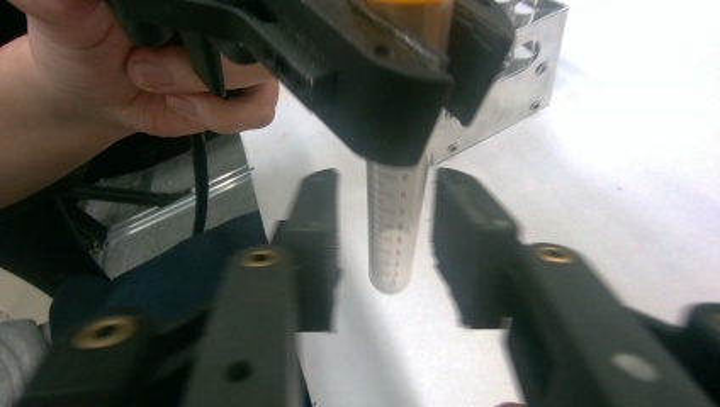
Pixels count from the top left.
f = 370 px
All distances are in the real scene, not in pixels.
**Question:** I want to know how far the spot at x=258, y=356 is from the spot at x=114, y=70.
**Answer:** 14.8 cm

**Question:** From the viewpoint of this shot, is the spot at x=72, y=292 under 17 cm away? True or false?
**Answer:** false

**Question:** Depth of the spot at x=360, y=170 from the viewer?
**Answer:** 28.1 cm

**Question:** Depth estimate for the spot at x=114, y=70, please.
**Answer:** 14.5 cm

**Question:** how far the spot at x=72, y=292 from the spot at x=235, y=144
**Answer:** 113.1 cm

